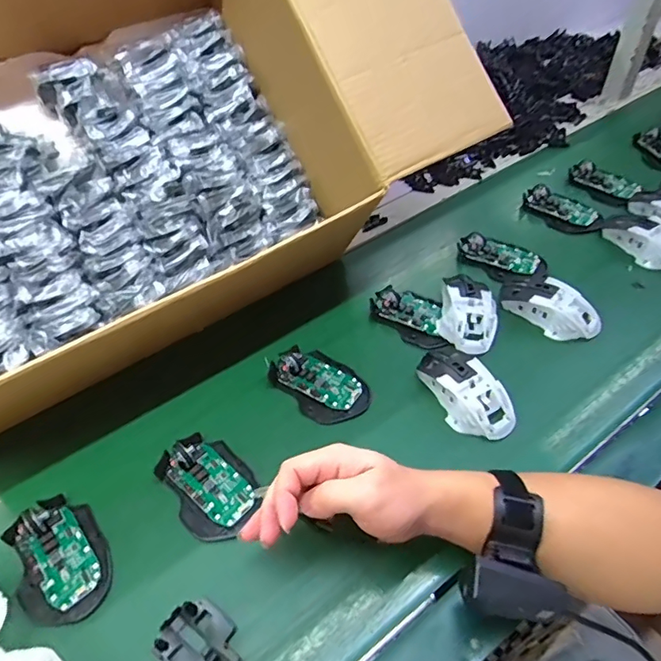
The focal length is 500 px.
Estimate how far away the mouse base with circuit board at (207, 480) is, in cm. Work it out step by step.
Endpoints: (166, 449), (243, 526)
Physical size: about 10.2 cm
Size in the image = sqrt((243 - 166)^2 + (526 - 449)^2) = 109 px
Distance = focal length * physical size / size in the image = 500 * 10.2 / 109 = 46.8 cm
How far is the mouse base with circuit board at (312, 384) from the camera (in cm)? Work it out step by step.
Endpoints: (285, 350), (355, 418)
Physical size: about 10.6 cm
Size in the image = sqrt((355 - 285)^2 + (418 - 350)^2) = 98 px
Distance = focal length * physical size / size in the image = 500 * 10.6 / 98 = 54.1 cm
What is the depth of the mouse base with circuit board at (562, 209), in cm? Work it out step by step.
Endpoints: (523, 193), (599, 229)
Physical size: about 12.3 cm
Size in the image = sqrt((599 - 523)^2 + (229 - 193)^2) = 84 px
Distance = focal length * physical size / size in the image = 500 * 12.3 / 84 = 73.2 cm
